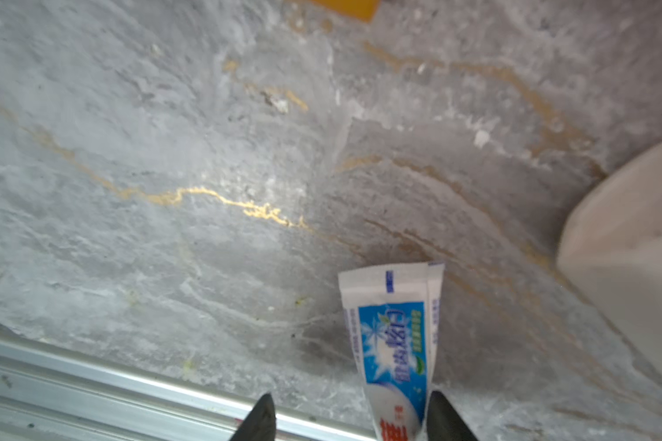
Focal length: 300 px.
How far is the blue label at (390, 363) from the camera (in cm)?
8.2
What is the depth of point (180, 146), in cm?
8.2
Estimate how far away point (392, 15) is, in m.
0.065
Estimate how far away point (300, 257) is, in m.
0.092
